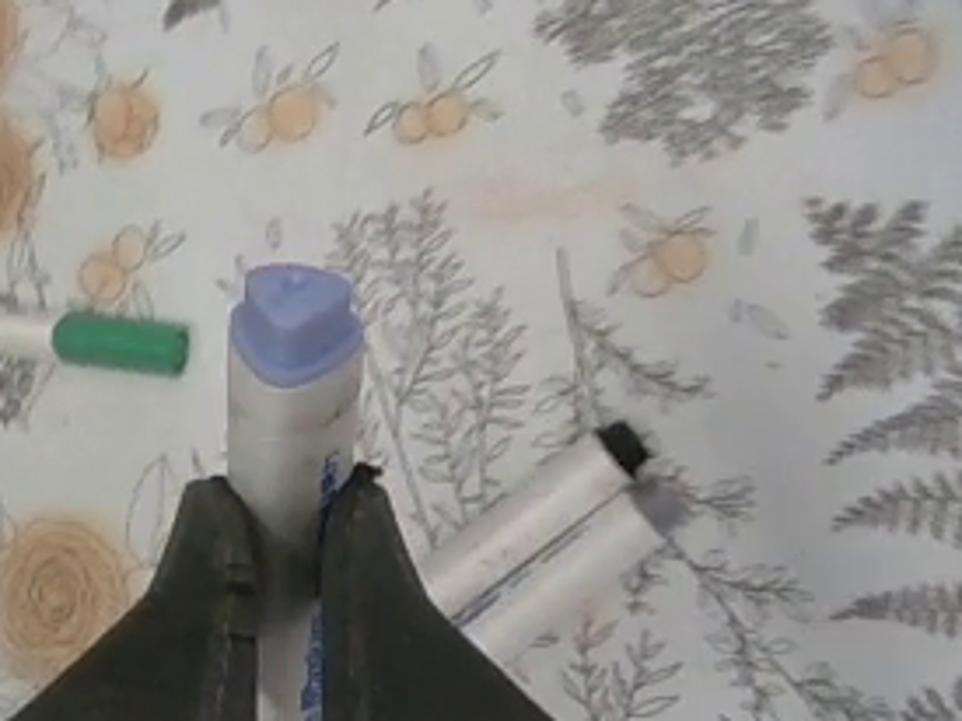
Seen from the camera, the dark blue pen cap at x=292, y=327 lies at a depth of 13.0 cm.
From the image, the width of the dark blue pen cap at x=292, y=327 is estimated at 1.3 cm.
